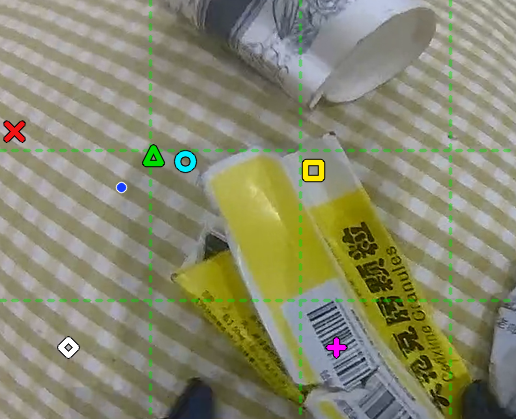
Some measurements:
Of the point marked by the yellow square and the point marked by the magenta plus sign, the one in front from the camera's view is the point marked by the magenta plus sign.
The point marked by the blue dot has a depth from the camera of 0.105 metres.
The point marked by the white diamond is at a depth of 0.094 metres.
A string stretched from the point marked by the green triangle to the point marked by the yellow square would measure 0.044 metres.
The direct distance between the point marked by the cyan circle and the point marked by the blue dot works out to 0.019 metres.
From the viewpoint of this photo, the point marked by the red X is 0.110 metres away.
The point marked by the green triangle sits 0.108 metres from the camera.
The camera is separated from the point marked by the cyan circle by 0.107 metres.
